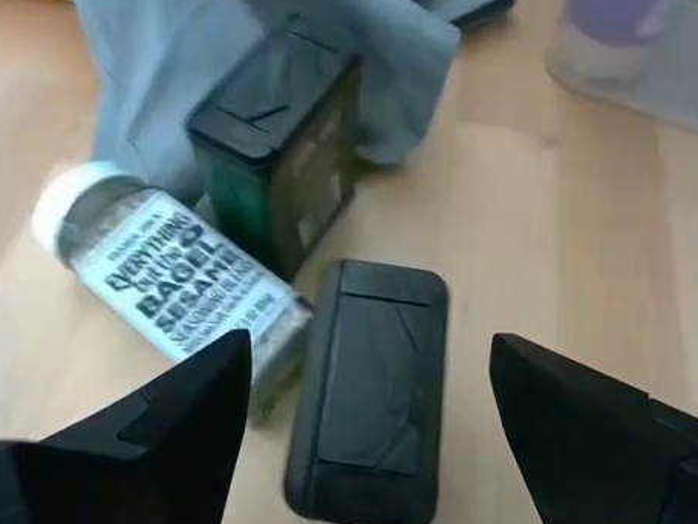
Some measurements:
distance from camera to the spot at pixel [433, 146] - 9.4 inches
the dark tin @ [366, 391] z distance from camera - 4.1 inches
the spot at pixel [508, 212] depth value - 8.8 inches
